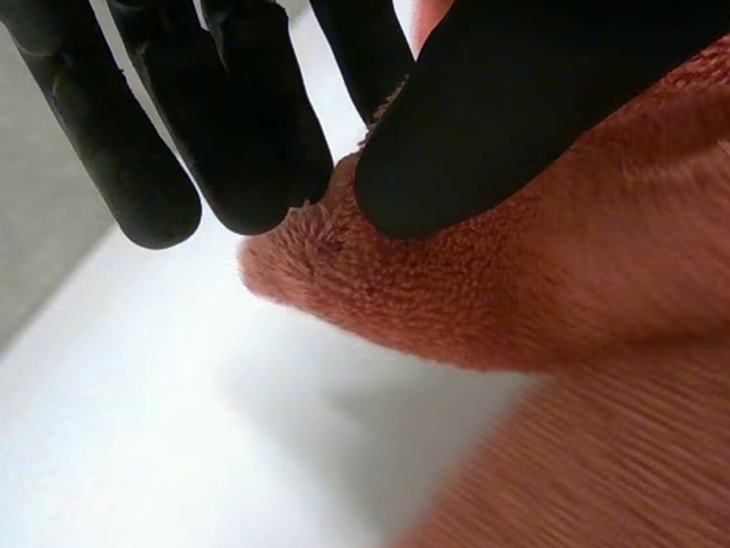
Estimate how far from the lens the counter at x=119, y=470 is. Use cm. 30.6 centimetres
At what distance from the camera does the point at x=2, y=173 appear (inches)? 21.0 inches
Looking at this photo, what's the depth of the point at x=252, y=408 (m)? 0.275 metres
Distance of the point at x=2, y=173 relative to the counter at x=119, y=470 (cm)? 36.3 centimetres
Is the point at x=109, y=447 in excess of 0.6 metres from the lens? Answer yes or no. no
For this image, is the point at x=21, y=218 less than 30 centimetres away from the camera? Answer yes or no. no
